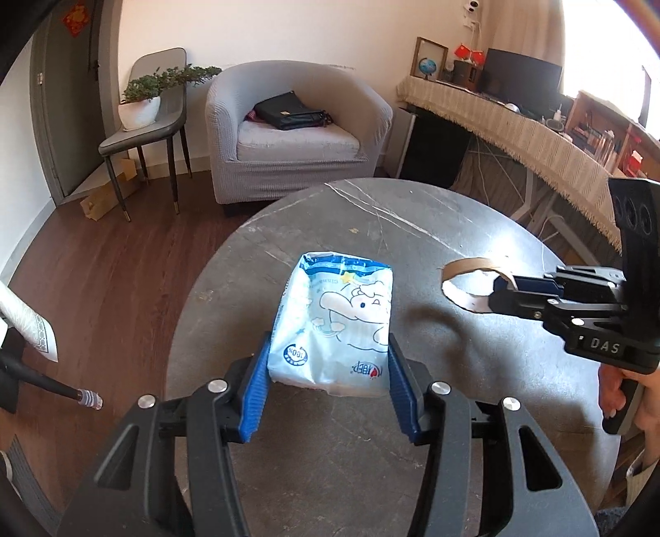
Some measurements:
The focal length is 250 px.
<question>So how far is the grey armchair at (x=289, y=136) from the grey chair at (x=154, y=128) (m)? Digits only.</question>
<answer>0.612</answer>
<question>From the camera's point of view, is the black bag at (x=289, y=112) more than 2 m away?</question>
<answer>No.</answer>
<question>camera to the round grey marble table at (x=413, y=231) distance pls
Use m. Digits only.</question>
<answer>0.242</answer>
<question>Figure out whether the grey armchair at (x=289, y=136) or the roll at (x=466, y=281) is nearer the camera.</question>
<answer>roll</answer>
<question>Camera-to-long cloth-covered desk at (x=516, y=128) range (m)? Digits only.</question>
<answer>0.642</answer>
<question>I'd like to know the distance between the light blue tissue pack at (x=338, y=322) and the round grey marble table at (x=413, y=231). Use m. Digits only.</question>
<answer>0.164</answer>
